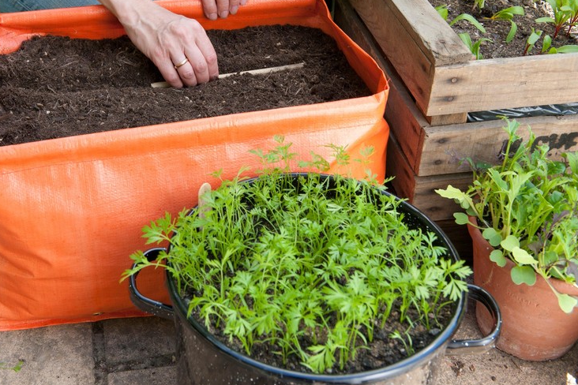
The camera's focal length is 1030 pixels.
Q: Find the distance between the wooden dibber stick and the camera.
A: about 1.58 m
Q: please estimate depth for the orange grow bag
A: about 1.36 m
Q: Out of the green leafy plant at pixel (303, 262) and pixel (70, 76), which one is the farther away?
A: pixel (70, 76)
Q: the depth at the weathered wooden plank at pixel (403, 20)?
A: about 1.51 m
